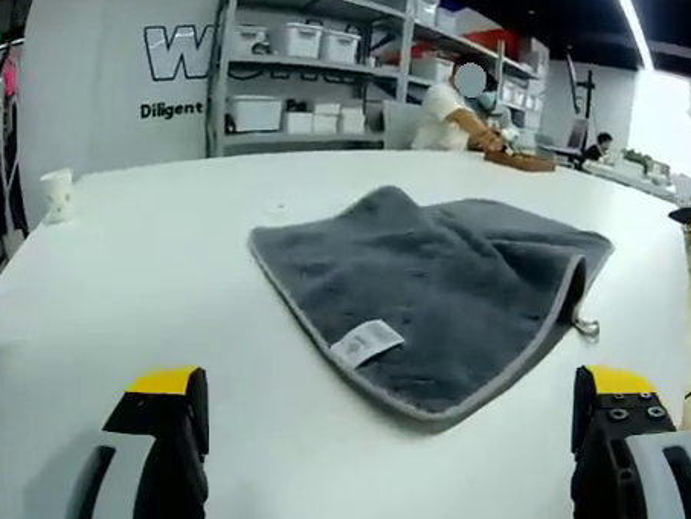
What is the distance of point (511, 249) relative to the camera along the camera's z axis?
12.97 inches

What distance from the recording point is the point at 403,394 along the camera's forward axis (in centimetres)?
19.4

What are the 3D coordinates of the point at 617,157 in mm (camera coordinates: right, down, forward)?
(3120, -1120, 2616)

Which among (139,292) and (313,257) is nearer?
(139,292)

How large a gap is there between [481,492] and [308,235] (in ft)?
1.125

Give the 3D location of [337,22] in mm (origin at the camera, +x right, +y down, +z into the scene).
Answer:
(-144, -2243, 2483)

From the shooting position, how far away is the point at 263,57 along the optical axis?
5.844 feet

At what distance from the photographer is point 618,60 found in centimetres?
336.5

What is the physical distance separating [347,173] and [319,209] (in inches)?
12.69

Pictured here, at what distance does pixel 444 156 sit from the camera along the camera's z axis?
4.453 ft

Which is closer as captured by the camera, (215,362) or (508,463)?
(508,463)

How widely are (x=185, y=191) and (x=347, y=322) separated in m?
0.522

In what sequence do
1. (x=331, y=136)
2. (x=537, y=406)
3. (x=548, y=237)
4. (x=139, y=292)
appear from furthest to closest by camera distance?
(x=331, y=136), (x=548, y=237), (x=139, y=292), (x=537, y=406)

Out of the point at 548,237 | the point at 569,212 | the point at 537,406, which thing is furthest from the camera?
the point at 569,212

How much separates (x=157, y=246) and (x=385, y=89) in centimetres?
330.0

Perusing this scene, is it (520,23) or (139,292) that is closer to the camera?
(139,292)

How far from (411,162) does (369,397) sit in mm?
989

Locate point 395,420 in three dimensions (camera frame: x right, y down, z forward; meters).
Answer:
(0.029, 0.102, 0.184)

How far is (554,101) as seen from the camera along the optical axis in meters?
4.696

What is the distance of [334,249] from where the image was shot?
0.382 m

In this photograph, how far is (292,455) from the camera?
6.23 inches

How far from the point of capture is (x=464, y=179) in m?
0.877

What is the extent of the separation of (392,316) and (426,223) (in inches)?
7.04
